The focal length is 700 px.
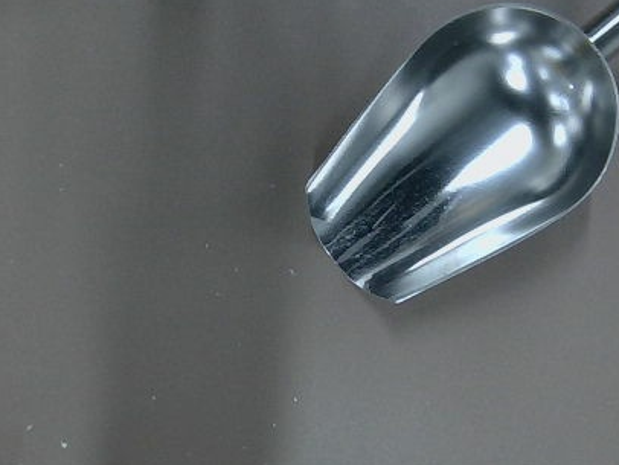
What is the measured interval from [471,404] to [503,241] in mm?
84

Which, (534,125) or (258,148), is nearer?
(534,125)

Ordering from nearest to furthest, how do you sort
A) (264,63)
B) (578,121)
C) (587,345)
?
(578,121) < (587,345) < (264,63)

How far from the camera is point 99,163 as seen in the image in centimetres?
36.3

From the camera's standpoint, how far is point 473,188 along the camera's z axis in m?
0.318

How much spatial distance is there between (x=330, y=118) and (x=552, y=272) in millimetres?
132

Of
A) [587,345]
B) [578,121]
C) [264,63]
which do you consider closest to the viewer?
[578,121]

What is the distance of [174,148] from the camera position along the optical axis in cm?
35.9

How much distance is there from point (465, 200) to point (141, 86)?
0.170 m

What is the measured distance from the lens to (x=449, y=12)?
0.347 m

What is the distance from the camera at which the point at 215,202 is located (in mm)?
355

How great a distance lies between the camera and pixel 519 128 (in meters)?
0.316

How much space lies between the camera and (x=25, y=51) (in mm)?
369

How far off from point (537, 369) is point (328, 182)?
0.447 feet

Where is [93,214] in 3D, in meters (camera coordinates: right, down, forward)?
(-0.107, -0.009, 0.362)

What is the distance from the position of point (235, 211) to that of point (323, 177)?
0.166ft

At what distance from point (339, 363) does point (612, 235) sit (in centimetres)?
14.7

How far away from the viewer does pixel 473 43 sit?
0.315m

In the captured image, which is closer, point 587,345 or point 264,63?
point 587,345

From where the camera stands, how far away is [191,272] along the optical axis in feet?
1.165

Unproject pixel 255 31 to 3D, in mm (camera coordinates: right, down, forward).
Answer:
(-26, -99, 357)

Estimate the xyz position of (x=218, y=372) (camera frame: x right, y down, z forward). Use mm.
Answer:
(-45, 70, 352)

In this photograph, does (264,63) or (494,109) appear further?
(264,63)
